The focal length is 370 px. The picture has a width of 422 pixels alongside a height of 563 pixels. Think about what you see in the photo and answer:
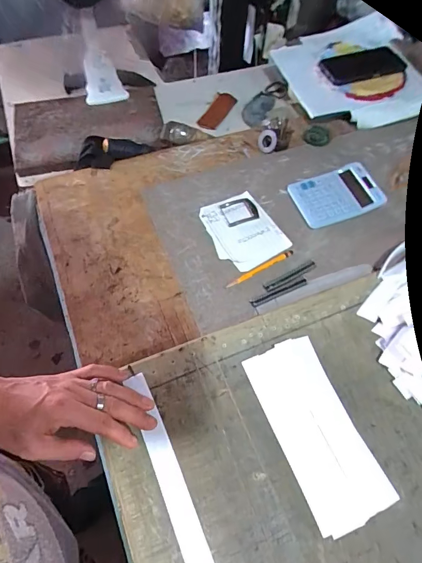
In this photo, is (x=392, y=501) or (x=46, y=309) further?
(x=46, y=309)

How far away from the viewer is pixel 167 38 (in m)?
1.94

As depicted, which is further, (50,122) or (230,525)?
(50,122)

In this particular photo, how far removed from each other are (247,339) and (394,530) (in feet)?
0.80

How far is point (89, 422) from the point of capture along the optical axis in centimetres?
37.3

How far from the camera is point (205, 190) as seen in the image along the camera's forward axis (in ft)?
2.03

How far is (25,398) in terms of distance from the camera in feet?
1.23

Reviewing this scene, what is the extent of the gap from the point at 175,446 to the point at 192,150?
1.617 ft

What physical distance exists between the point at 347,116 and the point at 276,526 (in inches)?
26.67

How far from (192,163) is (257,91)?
0.31 meters

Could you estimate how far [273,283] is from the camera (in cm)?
53.9

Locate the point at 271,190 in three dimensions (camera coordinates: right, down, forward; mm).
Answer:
(102, -155, 633)

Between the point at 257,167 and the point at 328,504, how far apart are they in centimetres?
51.3

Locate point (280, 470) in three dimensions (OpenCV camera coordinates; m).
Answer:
(0.075, 0.203, 0.400)

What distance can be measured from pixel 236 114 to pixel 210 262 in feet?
1.30

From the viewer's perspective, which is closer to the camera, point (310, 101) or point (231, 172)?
point (231, 172)

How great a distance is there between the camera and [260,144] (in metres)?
0.67

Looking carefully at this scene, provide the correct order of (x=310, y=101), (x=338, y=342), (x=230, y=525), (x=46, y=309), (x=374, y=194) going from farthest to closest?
1. (x=46, y=309)
2. (x=310, y=101)
3. (x=374, y=194)
4. (x=338, y=342)
5. (x=230, y=525)

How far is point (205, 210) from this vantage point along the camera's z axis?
60.4 cm

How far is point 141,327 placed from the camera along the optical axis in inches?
19.74

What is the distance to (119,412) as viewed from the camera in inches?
15.59

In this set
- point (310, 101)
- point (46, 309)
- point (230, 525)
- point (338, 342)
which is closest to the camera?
point (230, 525)

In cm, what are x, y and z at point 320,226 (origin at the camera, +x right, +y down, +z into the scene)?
(17.4, -8.8, 59.5)
